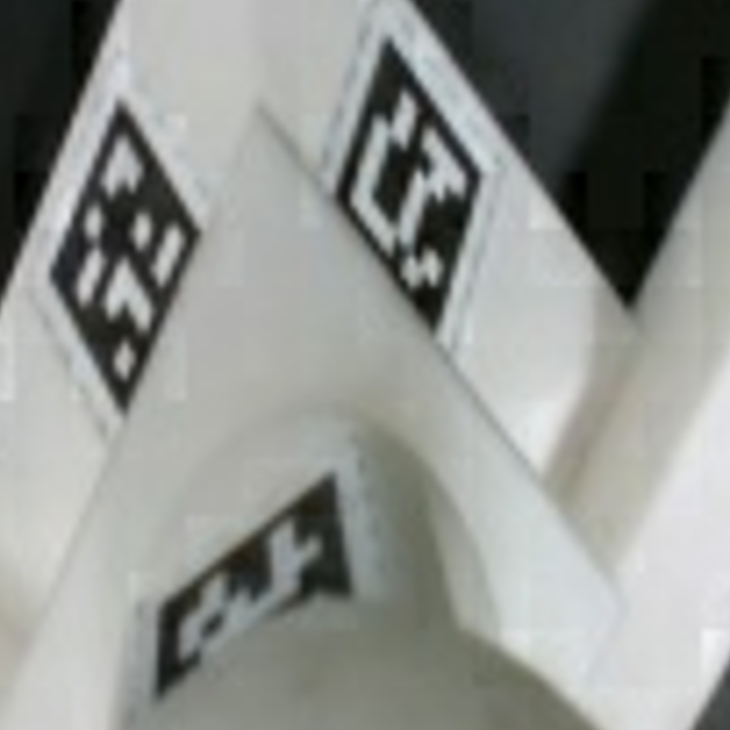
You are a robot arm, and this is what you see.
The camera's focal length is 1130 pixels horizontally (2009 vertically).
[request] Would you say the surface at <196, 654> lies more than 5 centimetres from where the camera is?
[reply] yes
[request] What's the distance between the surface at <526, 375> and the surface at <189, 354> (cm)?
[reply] approx 7.1 centimetres
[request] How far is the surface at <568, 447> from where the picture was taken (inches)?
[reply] I'd estimate 7.3 inches.
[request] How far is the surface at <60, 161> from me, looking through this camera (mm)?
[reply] Maybe 177 millimetres.
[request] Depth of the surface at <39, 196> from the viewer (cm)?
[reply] About 18.4 centimetres from the camera.
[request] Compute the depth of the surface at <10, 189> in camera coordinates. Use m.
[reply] 0.183 metres from the camera.
